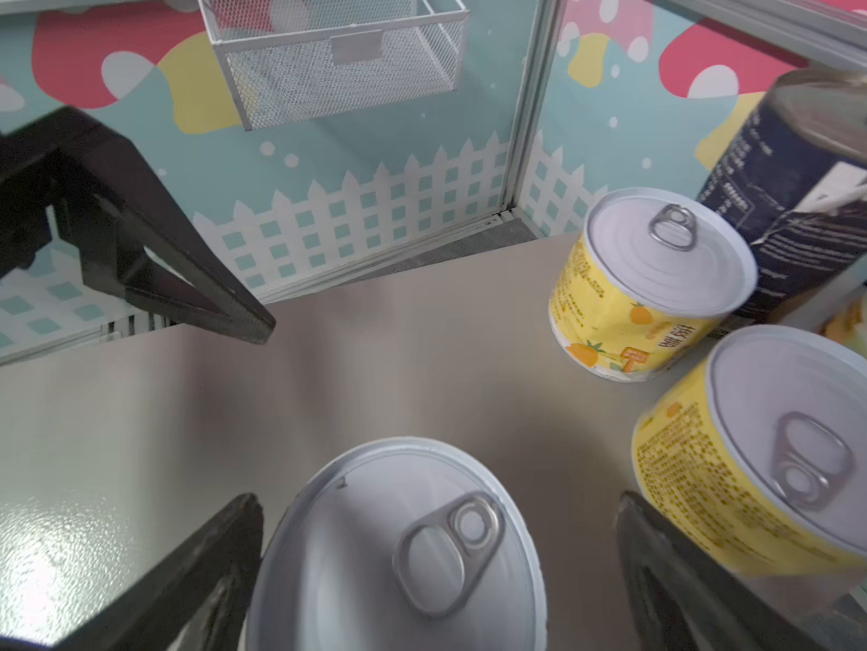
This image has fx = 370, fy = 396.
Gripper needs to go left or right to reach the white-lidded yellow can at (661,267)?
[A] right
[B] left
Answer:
A
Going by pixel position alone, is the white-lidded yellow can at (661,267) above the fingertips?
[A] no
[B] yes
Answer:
B
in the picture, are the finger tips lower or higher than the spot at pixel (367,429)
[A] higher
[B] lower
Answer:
B
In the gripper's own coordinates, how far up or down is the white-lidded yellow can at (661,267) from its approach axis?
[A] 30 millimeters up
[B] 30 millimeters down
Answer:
A
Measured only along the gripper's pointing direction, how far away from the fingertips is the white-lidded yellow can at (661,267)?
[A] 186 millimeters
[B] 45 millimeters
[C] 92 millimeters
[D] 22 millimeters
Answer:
C
